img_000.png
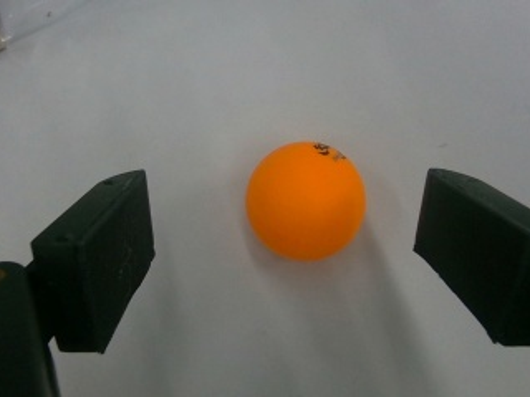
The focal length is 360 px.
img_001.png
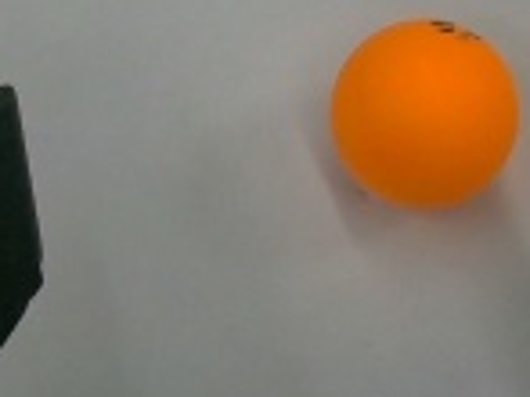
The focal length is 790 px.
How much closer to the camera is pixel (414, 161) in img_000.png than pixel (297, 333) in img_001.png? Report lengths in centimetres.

3.3 centimetres

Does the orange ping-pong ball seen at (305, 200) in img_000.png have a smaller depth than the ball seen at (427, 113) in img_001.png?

Yep

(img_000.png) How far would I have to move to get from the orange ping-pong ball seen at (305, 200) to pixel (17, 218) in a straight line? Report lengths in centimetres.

12.3 centimetres

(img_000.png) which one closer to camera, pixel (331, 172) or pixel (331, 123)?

Pixel (331, 172)

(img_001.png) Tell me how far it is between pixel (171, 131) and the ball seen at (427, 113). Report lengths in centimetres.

7.3 centimetres

